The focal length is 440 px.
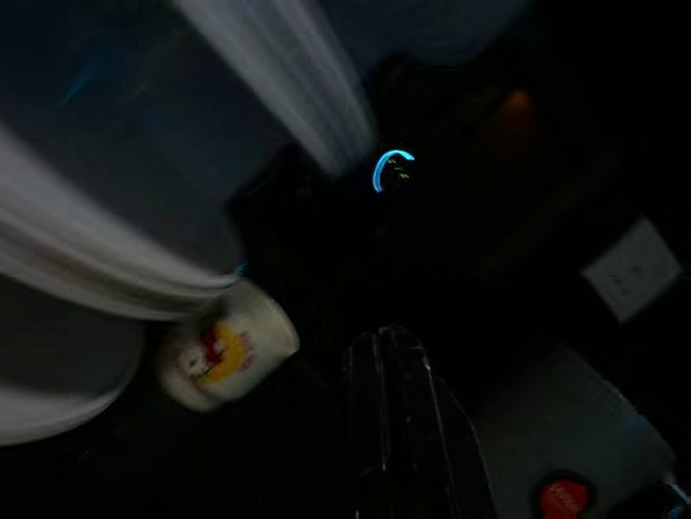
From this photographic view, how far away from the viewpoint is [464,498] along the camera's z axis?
0.065 m

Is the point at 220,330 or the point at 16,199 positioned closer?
the point at 16,199

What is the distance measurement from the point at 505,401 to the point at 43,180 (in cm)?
33.1

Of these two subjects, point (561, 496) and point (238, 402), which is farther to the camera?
point (238, 402)

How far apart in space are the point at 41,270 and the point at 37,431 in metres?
0.109

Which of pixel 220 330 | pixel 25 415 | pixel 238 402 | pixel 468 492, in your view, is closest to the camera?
pixel 468 492

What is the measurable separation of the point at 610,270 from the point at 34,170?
478 millimetres

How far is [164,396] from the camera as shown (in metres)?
0.311

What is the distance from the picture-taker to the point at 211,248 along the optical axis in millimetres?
260

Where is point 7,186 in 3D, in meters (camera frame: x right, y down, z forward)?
(-0.111, -0.024, 0.142)

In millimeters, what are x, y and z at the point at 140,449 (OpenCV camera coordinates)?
(-130, 119, 273)

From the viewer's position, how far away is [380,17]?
276 mm

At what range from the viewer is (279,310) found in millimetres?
357

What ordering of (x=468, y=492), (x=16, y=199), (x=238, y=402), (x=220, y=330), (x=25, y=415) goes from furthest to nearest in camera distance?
(x=238, y=402)
(x=220, y=330)
(x=25, y=415)
(x=16, y=199)
(x=468, y=492)

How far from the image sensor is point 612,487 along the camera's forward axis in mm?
317

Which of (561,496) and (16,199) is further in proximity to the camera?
(561,496)

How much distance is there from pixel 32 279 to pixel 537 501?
1.108 feet

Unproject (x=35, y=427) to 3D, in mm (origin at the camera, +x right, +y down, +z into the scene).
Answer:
(-149, 80, 207)

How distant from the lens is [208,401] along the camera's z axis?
12.60 inches

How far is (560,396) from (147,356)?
1.004 feet

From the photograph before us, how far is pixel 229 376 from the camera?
31.3cm

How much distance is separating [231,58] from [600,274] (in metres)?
0.433

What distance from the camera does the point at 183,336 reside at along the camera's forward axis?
0.310 metres
